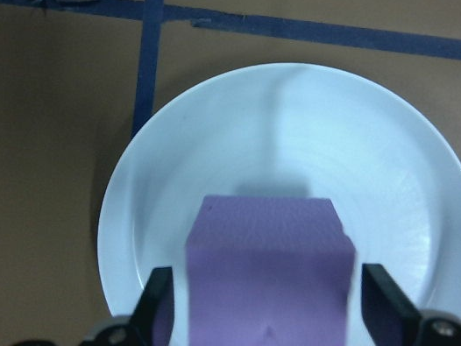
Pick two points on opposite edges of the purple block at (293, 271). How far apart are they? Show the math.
True size ≈ 6.8 cm
Endpoints: (186, 271), (353, 271)
Size in pixels = 353 - 186 = 167 px
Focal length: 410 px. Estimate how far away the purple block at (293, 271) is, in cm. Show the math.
Depth = focal length × true size / size in pixels = 410 × 6.8 / 167 = 16.7 cm
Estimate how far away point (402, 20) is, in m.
0.216
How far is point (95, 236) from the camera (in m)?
0.229
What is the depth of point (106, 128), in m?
0.222
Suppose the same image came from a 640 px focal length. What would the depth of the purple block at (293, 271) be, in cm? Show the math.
Depth = focal length × true size / size in pixels = 640 × 6.8 / 167 = 26.1 cm
